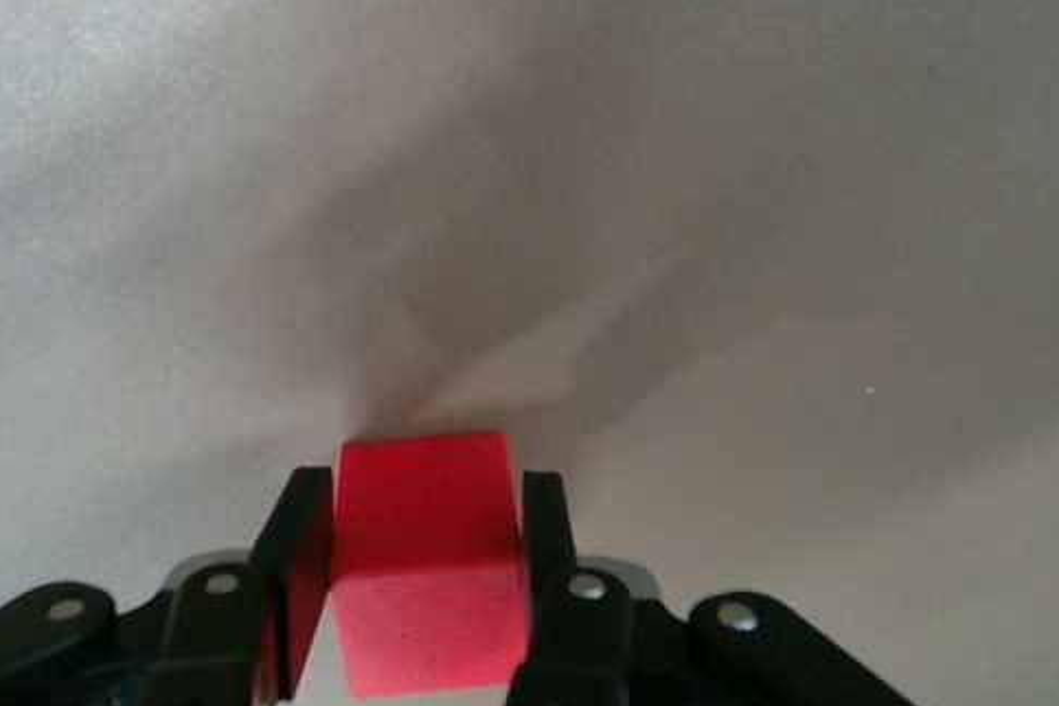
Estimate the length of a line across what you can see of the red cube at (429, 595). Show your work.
Actual size ~ 4.7 cm
Endpoints: (415, 439), (438, 690)
Apparent size = sqrt((438 - 415)**2 + (690 - 439)**2) = 252 px
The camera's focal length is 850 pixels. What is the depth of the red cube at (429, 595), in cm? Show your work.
Depth = focal length * actual size / apparent size = 850 * 4.7 / 252 = 15.9 cm
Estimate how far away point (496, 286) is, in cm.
16.7
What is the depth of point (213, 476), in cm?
18.4
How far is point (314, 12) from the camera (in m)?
0.141
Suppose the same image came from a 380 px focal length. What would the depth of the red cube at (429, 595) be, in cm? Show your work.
Depth = focal length * actual size / apparent size = 380 * 4.7 / 252 = 7.1 cm
